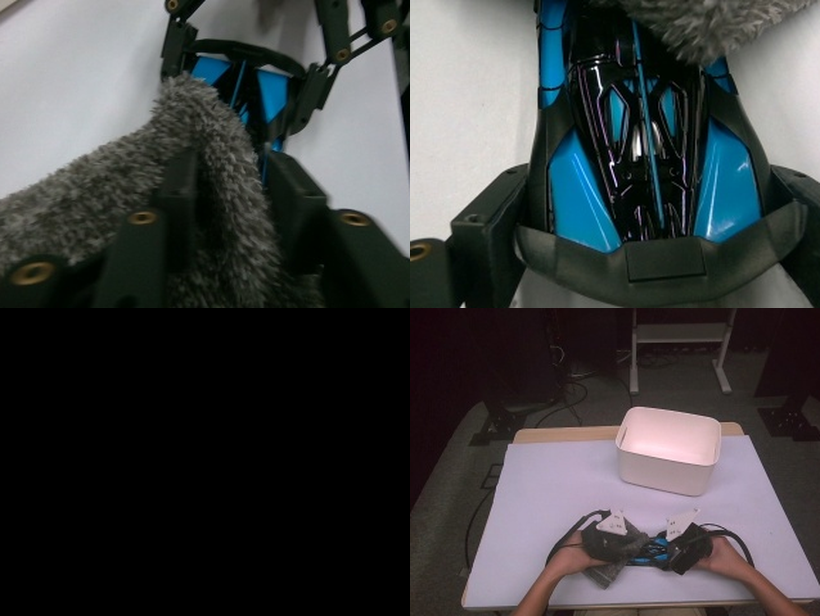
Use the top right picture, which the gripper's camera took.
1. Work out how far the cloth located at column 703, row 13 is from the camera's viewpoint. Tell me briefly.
About 7.8cm from the camera.
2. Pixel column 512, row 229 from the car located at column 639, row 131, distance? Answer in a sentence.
That's roughly 3.7cm.
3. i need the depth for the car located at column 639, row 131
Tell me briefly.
7.8cm or so.
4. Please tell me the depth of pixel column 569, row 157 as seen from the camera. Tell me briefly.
7.7cm, roughly.
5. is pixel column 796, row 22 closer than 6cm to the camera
nope
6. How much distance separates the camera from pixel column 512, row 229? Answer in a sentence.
It's 6.8cm away.
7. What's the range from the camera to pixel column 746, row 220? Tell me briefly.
Looks like 6.9cm.
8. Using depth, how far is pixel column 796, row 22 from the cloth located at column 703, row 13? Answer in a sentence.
It comes to 9.0cm.
